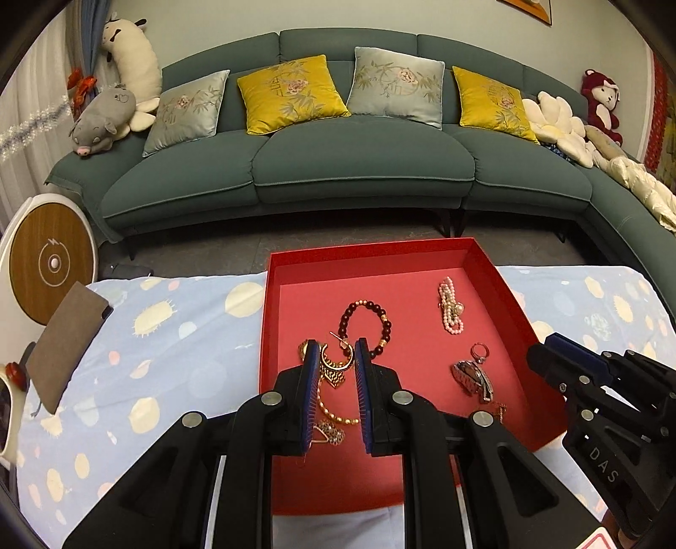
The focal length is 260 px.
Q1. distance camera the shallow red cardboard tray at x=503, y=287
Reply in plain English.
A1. It's about 0.234 m away.

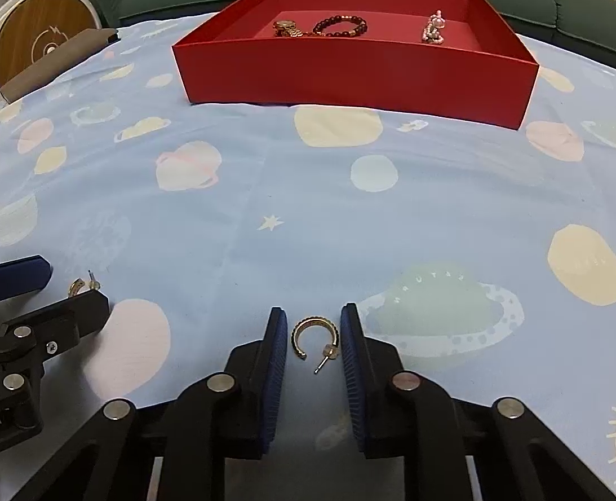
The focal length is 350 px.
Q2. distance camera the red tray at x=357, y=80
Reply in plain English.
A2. It's about 0.192 m away.

